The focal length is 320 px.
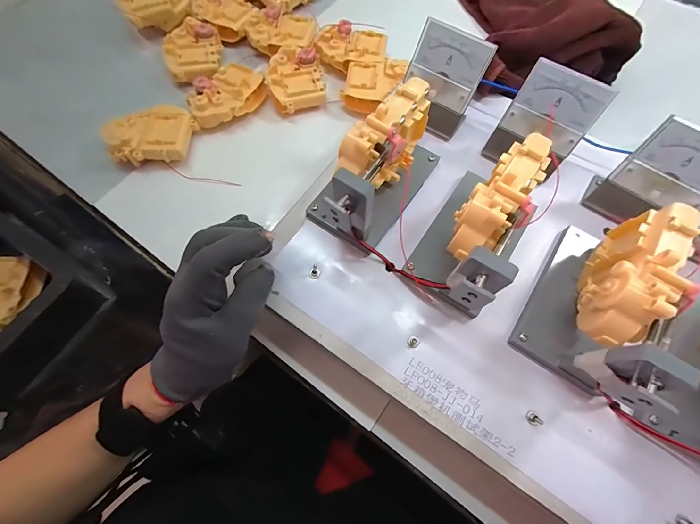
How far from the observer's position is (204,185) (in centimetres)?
43.4

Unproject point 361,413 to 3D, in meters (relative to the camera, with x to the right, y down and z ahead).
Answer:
(0.011, 0.139, 0.290)

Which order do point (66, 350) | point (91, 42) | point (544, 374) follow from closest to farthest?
point (544, 374), point (66, 350), point (91, 42)

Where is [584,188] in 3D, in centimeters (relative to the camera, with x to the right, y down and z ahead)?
(22.1, -6.9, 29.6)

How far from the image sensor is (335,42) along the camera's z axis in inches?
16.60

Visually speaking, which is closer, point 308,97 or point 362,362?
point 362,362

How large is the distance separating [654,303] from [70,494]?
41.7cm

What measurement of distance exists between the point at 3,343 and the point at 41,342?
0.110 feet

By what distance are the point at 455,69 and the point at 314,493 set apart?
58.0 cm

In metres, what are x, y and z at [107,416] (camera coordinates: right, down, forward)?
(-0.185, 0.118, 0.240)

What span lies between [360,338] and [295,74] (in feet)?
1.137

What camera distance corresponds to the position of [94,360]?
40.9cm

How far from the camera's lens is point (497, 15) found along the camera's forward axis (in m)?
0.470

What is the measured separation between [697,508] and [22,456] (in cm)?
48.6

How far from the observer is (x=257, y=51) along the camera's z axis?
17.50 inches

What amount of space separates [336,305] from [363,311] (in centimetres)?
2.3

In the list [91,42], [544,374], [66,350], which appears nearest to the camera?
[544,374]

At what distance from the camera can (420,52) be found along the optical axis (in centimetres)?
28.3

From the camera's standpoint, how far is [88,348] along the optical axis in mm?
386

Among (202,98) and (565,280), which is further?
(202,98)

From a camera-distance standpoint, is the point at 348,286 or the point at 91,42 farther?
the point at 91,42

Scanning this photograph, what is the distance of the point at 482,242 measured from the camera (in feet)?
0.682

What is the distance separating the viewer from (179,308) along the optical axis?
0.219 meters
